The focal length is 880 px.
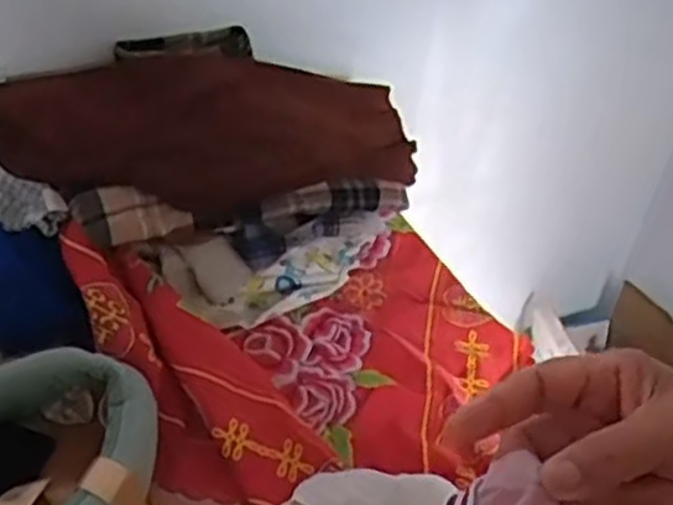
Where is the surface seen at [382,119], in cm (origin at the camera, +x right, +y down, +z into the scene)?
(4.8, -13.8, 91.8)

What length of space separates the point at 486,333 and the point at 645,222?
0.760 meters

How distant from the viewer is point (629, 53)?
1157mm

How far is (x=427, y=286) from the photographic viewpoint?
90.6cm

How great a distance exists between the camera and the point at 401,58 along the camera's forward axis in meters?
1.273

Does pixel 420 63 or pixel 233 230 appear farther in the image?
pixel 420 63

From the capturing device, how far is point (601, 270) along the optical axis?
62.04 inches

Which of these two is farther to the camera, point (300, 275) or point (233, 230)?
point (300, 275)

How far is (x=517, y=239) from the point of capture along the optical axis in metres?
1.558

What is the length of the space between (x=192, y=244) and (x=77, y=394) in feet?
0.522

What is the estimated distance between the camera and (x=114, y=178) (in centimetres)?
73.8

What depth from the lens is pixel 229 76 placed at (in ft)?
2.833

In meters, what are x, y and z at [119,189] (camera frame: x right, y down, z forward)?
(-0.180, -0.052, 0.733)

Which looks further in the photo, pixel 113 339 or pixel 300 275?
pixel 300 275

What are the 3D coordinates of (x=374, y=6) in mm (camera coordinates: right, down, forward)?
(51, -334, 1201)

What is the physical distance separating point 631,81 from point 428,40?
281 millimetres

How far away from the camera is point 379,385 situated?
79.1cm

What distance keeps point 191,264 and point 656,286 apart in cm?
105.3

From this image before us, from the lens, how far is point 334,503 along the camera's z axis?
0.625 m

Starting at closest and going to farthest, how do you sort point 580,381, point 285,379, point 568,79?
1. point 580,381
2. point 285,379
3. point 568,79

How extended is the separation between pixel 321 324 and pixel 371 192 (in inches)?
5.33

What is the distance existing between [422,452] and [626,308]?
982 millimetres

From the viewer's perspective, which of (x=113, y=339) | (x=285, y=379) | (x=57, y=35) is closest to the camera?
(x=113, y=339)
